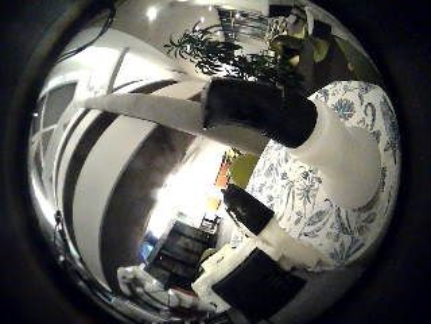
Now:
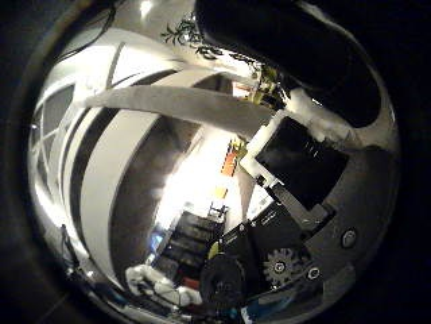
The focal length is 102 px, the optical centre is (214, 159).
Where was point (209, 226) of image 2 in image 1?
[201, 237]
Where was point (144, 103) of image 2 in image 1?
[143, 111]
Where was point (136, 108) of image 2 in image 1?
[135, 116]
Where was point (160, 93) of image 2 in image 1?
[159, 103]
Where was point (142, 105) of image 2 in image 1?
[141, 114]
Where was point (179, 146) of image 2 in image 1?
[174, 156]
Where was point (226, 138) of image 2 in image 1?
[221, 149]
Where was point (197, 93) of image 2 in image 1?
[194, 106]
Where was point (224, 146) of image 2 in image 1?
[219, 156]
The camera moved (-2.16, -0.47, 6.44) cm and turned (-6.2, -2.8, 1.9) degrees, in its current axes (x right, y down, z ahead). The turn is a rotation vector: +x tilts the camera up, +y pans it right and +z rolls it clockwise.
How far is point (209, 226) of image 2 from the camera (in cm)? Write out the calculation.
In image 1: (201, 237)
Lens distortion: too large to triangulate
Depth by eye ≈ 356.6 cm
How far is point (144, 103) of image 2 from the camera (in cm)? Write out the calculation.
In image 1: (143, 111)
Lens distortion: too large to triangulate
Depth by eye ≈ 167.5 cm
